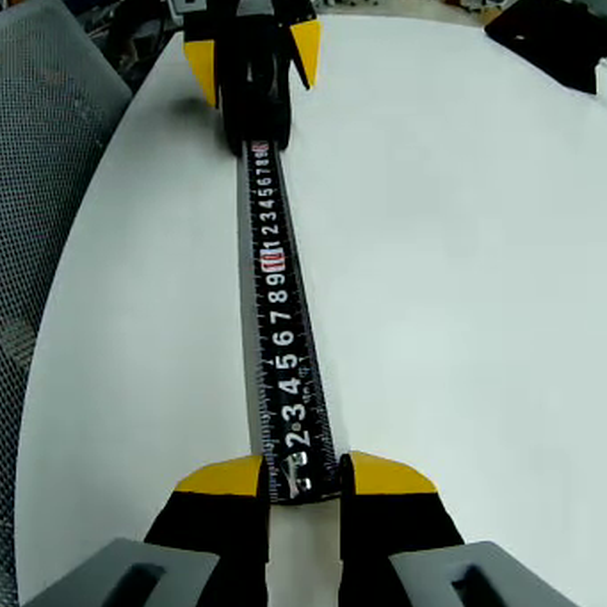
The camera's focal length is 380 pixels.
Question: What's the actual width across the tape measure? Answer in a sentence.
Answer: The tape measure measures 2.5 cm across.

Question: What's the camera's distance to the tape measure? Answer in a sentence.
Answer: The tape measure appears at a camera distance of 11.7 cm.

